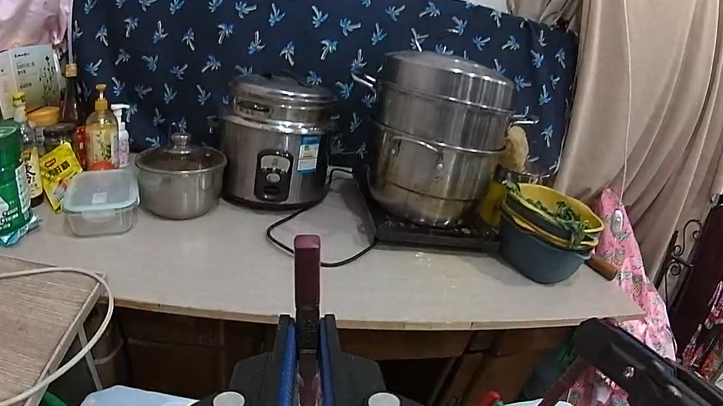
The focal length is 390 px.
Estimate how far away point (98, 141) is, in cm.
80.8
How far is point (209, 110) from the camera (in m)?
1.006
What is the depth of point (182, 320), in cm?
68.3
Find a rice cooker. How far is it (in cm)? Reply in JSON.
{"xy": [279, 121], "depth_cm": 73.8}
